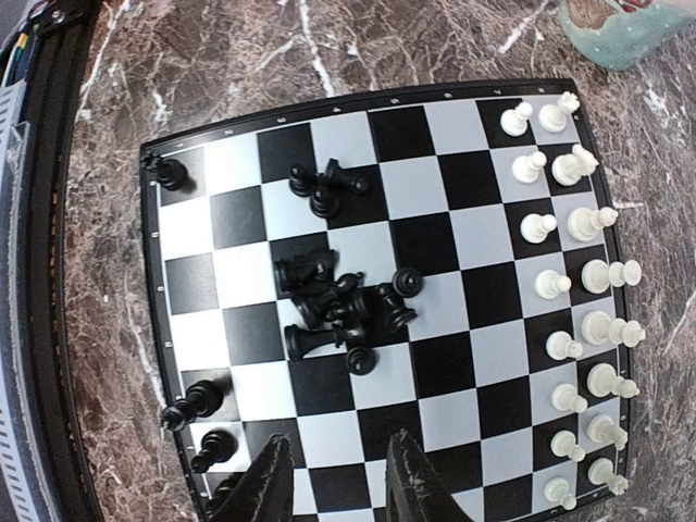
From the lens, the smaller knot located at (326, 187) is about 18.4 centimetres away.
The camera sees the spot at (402, 158) at a depth of 19.3 centimetres.
Looking through the camera, the spot at (246, 183) is about 19.7 centimetres away.
In this image, the depth of the spot at (435, 459) is roughly 17.9 centimetres.
